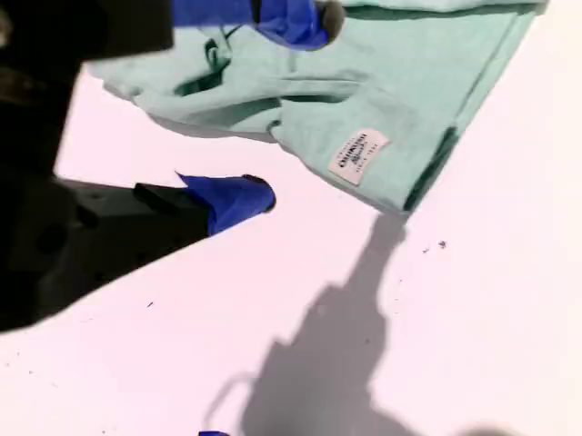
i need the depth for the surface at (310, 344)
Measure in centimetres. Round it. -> Depth: 19 cm.
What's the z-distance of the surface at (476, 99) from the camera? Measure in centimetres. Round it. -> Around 17 cm.
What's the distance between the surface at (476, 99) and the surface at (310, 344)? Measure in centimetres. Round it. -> My estimate is 14 cm.
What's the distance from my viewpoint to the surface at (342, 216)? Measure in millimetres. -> 192 mm or so.
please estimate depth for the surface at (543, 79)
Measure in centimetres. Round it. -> The depth is 16 cm.
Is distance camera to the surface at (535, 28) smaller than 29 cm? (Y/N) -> Y
